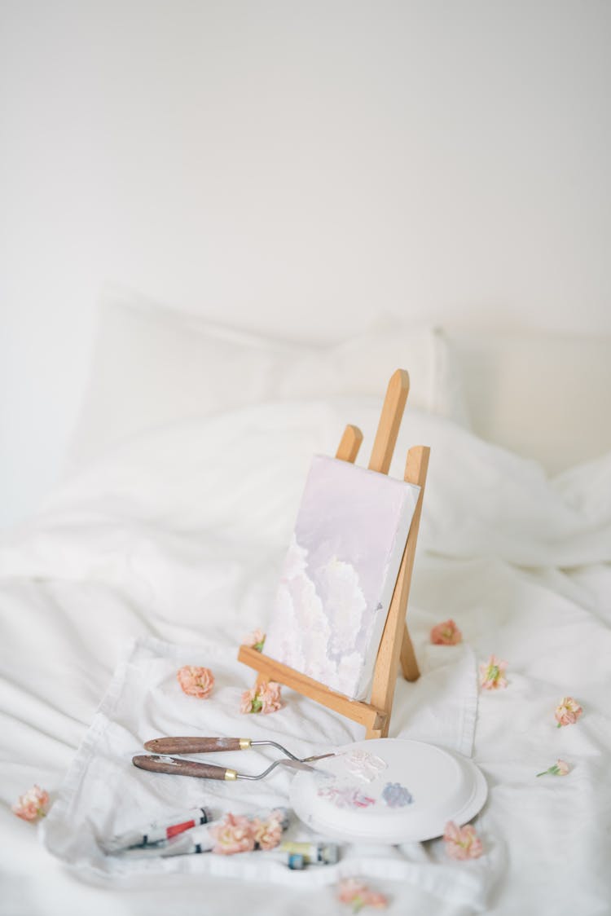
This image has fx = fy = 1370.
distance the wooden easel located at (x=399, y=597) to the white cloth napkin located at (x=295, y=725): 17 cm
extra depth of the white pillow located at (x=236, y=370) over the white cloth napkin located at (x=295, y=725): 65 cm
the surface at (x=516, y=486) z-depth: 184 cm
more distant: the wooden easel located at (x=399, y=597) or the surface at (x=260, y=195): the surface at (x=260, y=195)
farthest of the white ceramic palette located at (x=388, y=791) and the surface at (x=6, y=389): the surface at (x=6, y=389)
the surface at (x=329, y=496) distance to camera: 151 cm
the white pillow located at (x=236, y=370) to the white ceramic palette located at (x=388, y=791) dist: 96 cm
